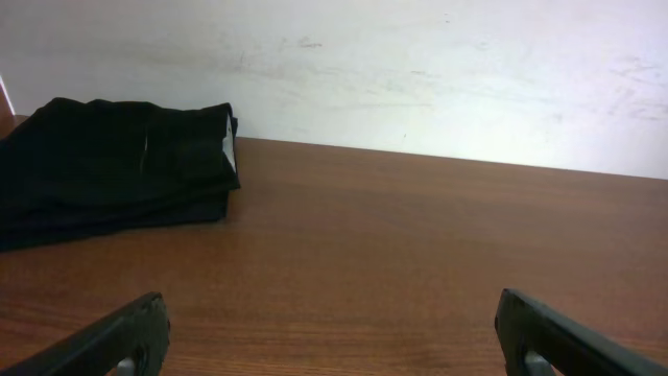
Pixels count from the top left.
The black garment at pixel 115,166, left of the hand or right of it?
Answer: Left
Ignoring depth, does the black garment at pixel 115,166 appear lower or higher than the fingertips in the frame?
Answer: Higher
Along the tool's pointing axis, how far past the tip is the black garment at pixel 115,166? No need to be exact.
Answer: 313 millimeters
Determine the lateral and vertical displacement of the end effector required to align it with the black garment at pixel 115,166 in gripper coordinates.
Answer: 272 millimeters left, 86 millimeters down
